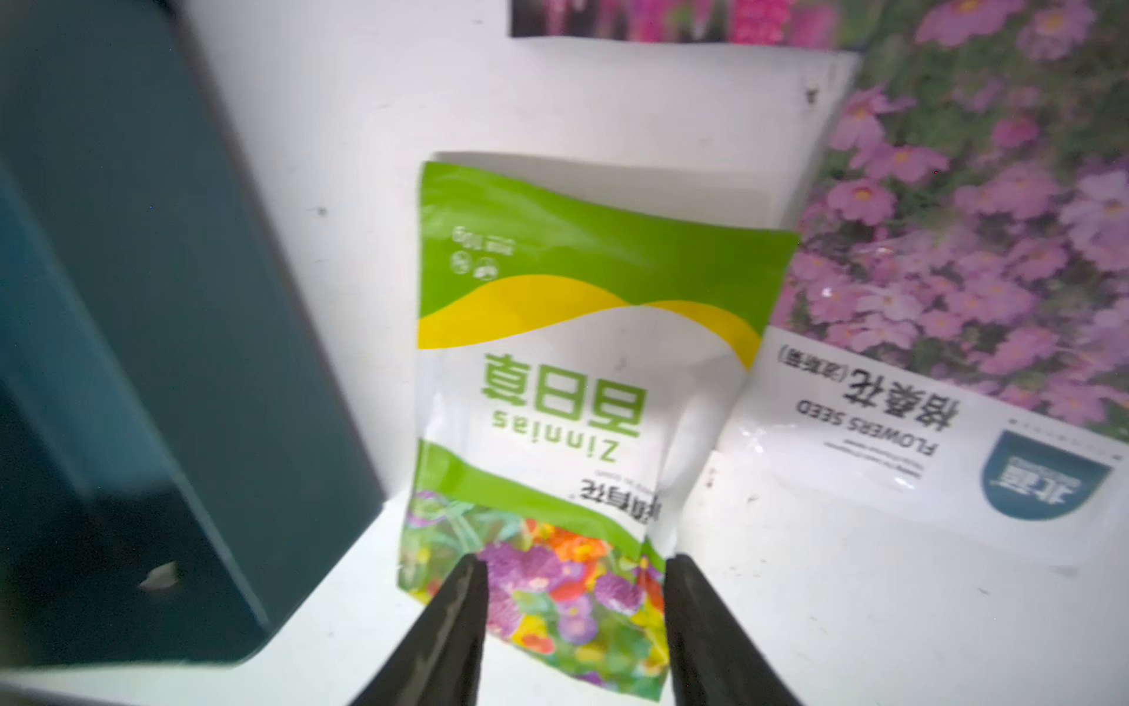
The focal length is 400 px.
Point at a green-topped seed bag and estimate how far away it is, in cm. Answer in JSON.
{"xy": [593, 315], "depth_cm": 13.0}
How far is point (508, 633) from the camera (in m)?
0.16
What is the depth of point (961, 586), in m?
0.13
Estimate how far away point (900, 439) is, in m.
0.12
